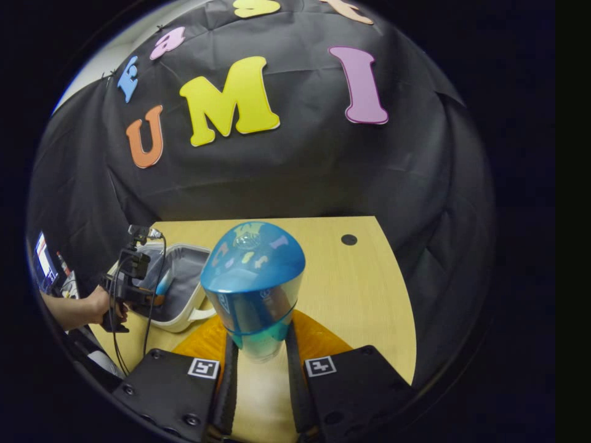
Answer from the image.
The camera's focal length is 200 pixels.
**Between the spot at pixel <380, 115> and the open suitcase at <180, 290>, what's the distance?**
35.0 inches.

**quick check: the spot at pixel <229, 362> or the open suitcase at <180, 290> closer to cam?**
The spot at pixel <229, 362>.

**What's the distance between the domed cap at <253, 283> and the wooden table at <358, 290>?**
18.9 inches.

